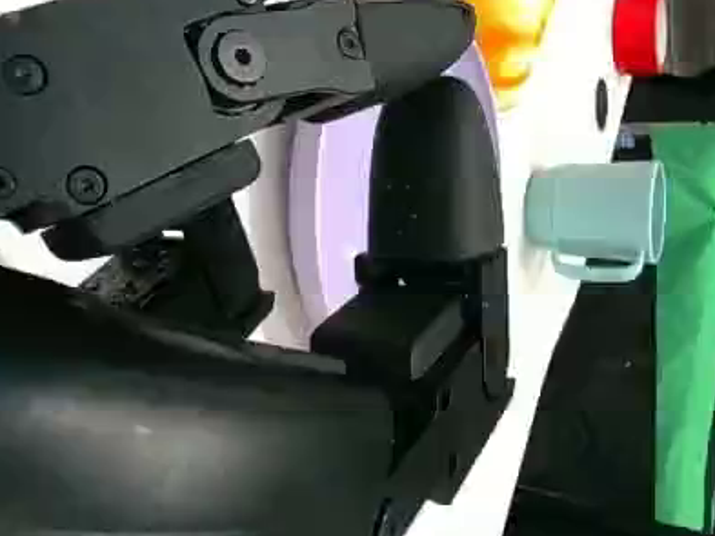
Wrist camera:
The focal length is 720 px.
the surface at column 614, row 326 z distance from camera	0.964 m
nearer the camera, the surface at column 674, row 393 or the surface at column 664, row 262	the surface at column 674, row 393
closest between the surface at column 583, row 307 and the surface at column 655, row 255	the surface at column 655, row 255
the surface at column 670, row 409 observed depth	0.878 m
the surface at column 643, row 15 distance from viewpoint	0.752 m
distance between the surface at column 655, row 255 and the surface at column 674, row 393	0.429 m
the surface at column 670, row 409–the surface at column 583, row 307 distance	0.187 m
3D distance between the surface at column 643, row 15 and the surface at column 614, row 326	0.418 m
